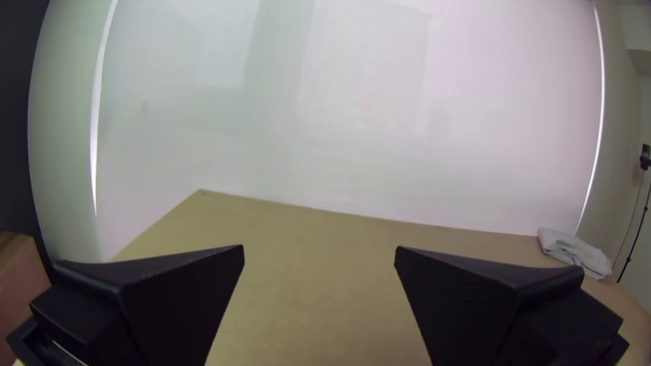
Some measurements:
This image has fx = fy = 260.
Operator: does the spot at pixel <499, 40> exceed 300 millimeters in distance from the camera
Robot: Yes.
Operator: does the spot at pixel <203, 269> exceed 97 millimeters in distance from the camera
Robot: No.
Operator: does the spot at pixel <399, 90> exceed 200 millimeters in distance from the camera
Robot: Yes.
